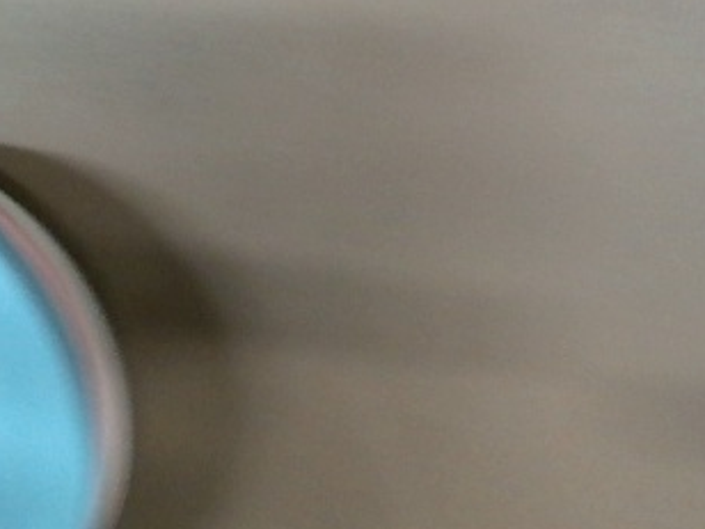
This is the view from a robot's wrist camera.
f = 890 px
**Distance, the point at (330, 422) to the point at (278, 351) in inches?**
1.4 in

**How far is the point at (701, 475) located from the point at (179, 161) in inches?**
8.8 in

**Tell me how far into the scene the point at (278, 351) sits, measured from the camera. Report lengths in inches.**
13.5 in

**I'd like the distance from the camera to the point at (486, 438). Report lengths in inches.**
13.1 in

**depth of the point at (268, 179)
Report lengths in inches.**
12.9 in

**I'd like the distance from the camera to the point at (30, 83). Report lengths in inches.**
13.4 in

